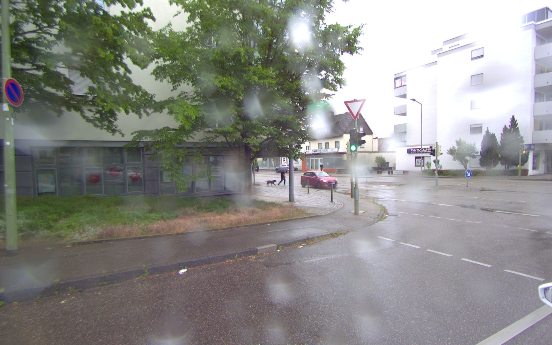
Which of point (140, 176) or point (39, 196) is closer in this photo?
point (39, 196)

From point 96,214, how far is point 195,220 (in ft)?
7.44

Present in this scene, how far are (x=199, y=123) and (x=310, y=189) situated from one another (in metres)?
14.0

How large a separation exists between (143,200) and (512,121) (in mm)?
34565

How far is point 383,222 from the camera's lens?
918 cm

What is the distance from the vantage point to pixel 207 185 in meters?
12.7

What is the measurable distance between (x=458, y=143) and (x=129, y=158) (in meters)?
33.8

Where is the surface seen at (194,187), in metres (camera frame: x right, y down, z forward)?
(-3.67, 0.55, 12.47)

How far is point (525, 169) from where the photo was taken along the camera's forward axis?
96.1ft

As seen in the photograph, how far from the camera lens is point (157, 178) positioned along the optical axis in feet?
37.6

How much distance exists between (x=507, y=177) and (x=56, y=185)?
31.3 m

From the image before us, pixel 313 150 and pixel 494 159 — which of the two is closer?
pixel 494 159

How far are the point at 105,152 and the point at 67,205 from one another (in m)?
3.56

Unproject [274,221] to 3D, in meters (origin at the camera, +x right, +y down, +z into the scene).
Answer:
(-0.11, 1.29, 8.08)

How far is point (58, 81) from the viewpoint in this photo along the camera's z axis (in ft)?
22.1

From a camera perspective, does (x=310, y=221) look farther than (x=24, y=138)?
No

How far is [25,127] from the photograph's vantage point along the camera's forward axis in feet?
30.0

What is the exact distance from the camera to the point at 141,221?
20.2 feet

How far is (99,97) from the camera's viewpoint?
6011mm

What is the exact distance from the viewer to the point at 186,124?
22.1 feet

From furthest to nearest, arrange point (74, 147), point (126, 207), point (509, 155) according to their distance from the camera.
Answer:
point (509, 155)
point (74, 147)
point (126, 207)

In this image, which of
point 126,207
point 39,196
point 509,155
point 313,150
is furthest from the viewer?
point 313,150

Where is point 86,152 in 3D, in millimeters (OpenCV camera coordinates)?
(-6983, -784, 10333)
